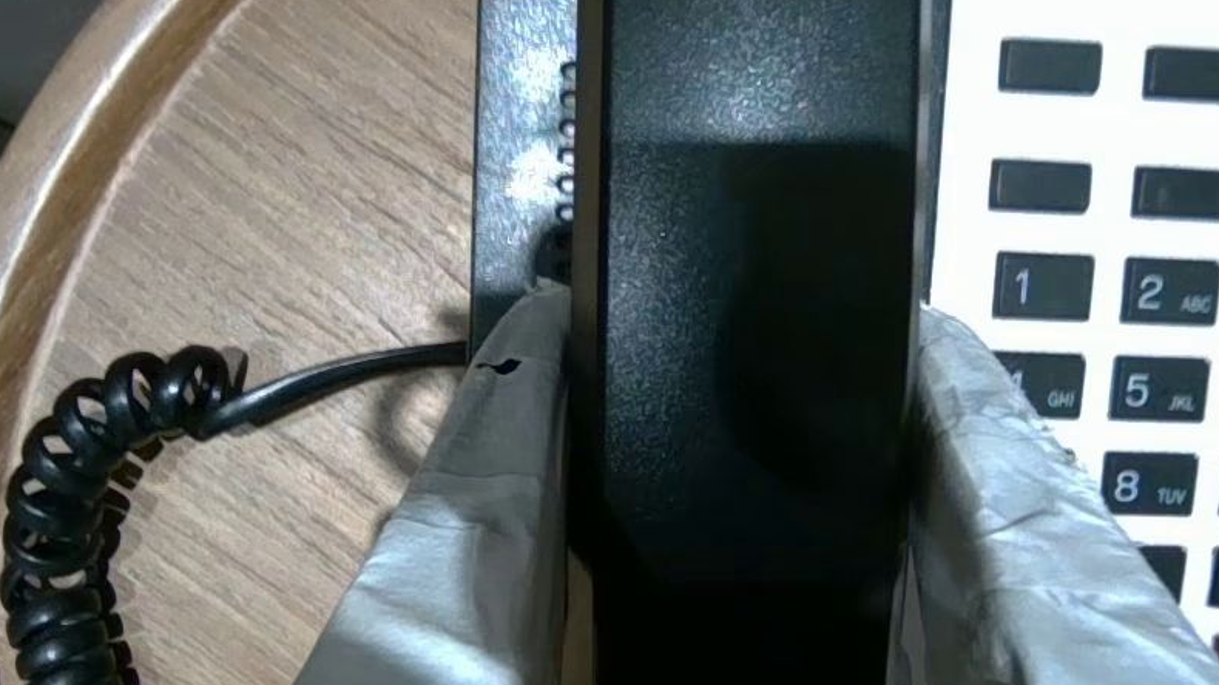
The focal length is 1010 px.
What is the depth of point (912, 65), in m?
0.110
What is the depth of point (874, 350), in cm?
11.2
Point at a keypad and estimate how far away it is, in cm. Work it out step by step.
Position in the image: (1161, 381)
Opposite edges: (1113, 387), (1206, 390)
Size in pixels = sqrt((1206 - 1113)**2 + (390 - 387)**2) = 93 px
Actual size ~ 1.5 cm
Distance from the camera = focal length * actual size / size in pixels = 1010 * 1.5 / 93 = 16.3 cm
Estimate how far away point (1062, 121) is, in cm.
15.3
